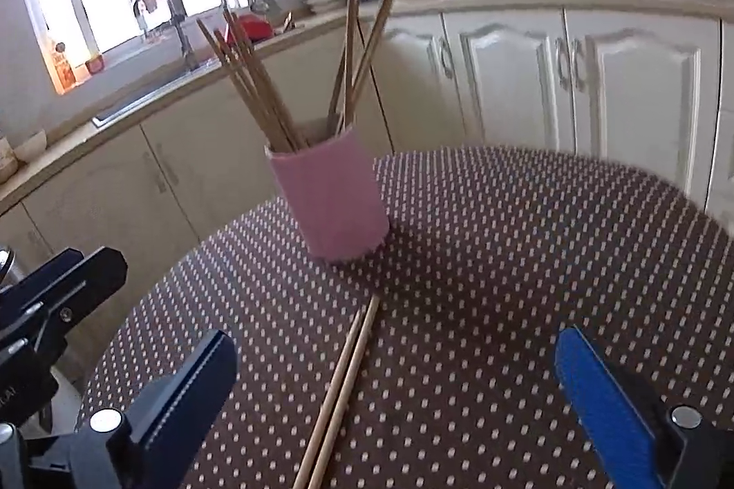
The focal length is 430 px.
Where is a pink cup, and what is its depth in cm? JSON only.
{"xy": [326, 181], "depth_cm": 32.1}
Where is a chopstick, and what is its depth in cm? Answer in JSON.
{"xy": [372, 309], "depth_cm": 30.2}
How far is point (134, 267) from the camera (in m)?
1.09
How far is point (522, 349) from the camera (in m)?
0.25
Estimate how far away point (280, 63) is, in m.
1.27
